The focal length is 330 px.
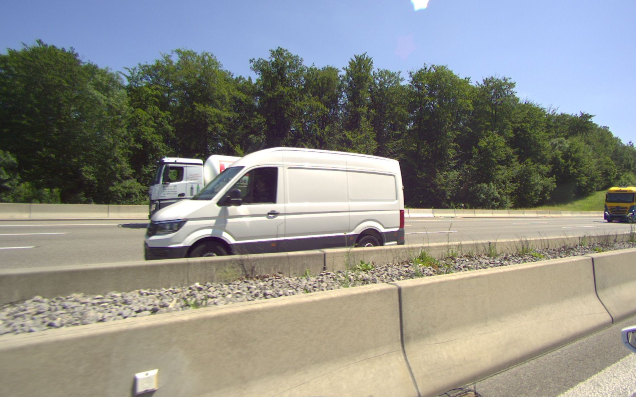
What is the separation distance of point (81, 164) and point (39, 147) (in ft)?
32.0

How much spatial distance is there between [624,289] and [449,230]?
449cm

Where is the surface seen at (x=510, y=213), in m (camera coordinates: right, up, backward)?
(23.51, -1.51, -40.22)

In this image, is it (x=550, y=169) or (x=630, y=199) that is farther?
(x=550, y=169)

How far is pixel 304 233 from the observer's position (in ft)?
22.7

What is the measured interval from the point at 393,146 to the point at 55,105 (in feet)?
210

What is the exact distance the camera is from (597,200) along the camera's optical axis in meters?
73.3

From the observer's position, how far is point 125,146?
38.5 meters

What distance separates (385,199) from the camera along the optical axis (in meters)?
7.99

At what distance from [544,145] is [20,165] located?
3659 inches

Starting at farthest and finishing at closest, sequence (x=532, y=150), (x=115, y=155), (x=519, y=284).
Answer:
(x=532, y=150) → (x=115, y=155) → (x=519, y=284)

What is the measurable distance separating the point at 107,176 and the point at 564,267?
45.7 metres

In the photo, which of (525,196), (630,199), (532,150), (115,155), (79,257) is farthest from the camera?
(532,150)

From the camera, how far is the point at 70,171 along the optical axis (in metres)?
41.4

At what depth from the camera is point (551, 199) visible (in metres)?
76.1

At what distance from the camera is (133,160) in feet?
153

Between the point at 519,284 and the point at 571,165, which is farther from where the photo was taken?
the point at 571,165

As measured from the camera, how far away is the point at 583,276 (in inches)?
169

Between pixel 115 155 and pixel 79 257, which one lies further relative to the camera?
pixel 115 155

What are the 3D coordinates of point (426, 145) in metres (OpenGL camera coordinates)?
(20.47, 10.39, -63.23)

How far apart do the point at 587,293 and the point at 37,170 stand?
5216 centimetres

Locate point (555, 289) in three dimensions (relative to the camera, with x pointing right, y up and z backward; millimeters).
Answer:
(2782, -1016, -3860)

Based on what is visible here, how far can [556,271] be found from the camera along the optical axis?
3967 mm
